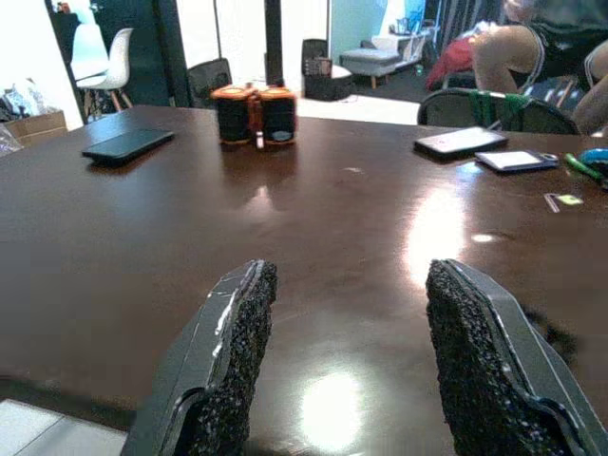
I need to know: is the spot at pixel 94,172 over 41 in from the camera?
No
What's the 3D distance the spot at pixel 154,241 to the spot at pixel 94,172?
~9.1 in
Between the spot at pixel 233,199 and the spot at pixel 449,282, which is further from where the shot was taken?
The spot at pixel 233,199
